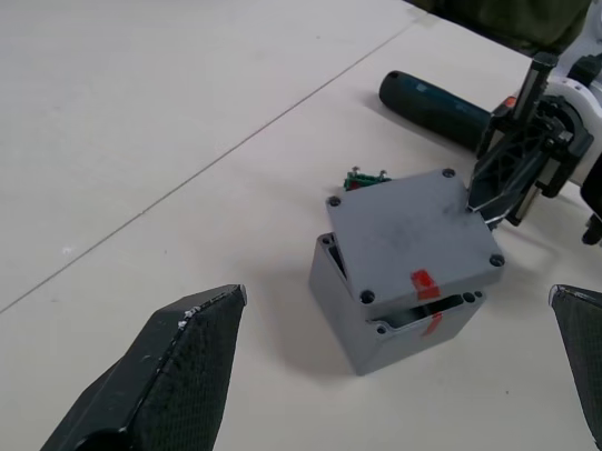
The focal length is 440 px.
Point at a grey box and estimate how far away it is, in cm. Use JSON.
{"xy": [380, 341], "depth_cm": 21.8}
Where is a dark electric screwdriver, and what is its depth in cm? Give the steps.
Position in the image: (421, 102)
Endpoints: (424, 126), (441, 89)
Size in the image = √((441 − 424)² + (126 − 89)²) = 41 px
True size ≈ 3.7 cm
Depth = focal length × true size / size in the image = 440 × 3.7 / 41 = 39.7 cm
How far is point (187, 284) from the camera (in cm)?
25.8
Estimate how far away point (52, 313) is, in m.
0.228
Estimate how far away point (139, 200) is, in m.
0.292
